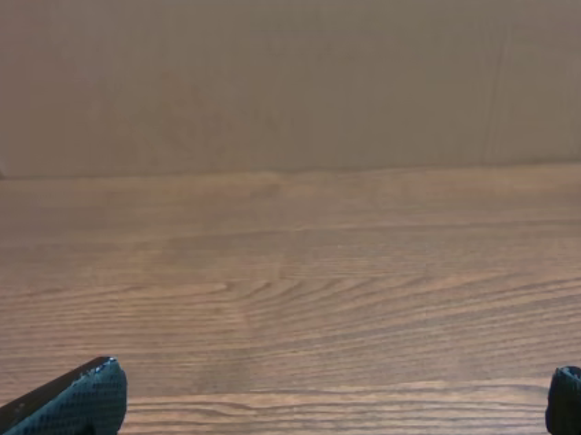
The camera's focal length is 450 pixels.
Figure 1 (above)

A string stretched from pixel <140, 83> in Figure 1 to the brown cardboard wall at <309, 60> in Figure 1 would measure 8 in.
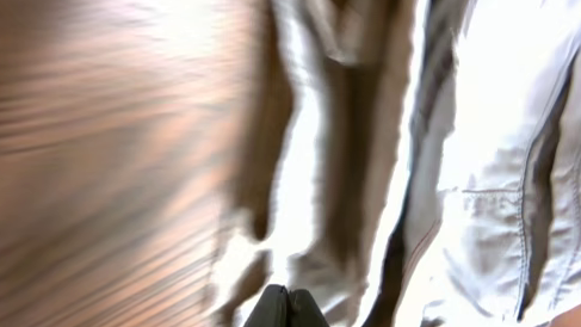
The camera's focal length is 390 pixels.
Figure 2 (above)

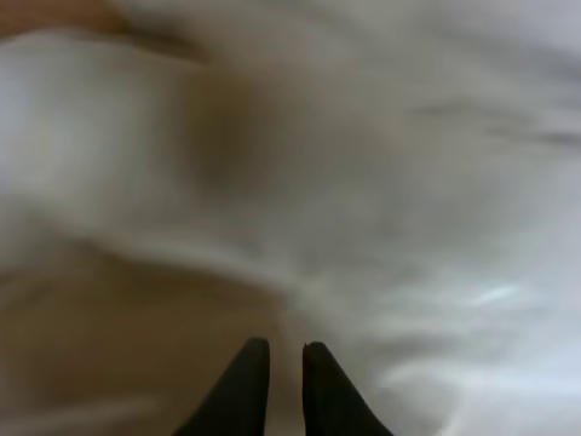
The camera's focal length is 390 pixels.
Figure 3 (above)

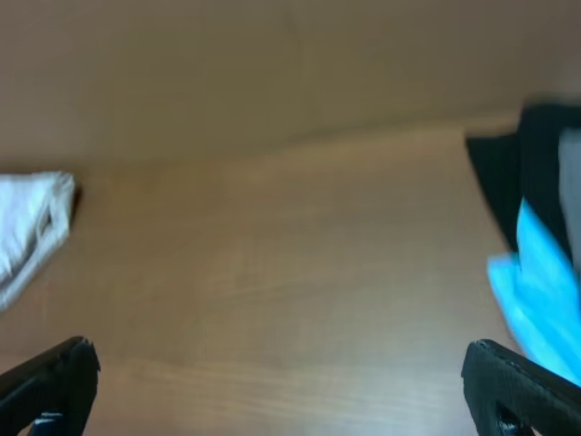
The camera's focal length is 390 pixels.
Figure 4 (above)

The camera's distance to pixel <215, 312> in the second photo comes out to 8 in.
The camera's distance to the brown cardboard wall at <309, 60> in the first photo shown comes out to 22 in.
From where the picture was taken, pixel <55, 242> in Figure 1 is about 20 in away.
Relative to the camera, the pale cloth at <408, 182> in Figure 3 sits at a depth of 5 in.
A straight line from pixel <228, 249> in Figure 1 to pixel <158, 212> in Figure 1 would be 5 in long.
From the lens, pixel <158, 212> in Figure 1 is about 21 in away.
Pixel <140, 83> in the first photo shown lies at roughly 23 in from the camera.
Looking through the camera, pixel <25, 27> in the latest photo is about 20 in away.
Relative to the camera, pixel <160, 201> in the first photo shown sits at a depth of 22 in.
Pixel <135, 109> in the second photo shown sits 6 in from the camera.
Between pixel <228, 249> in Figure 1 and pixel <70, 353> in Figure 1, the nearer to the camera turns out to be pixel <70, 353> in Figure 1.
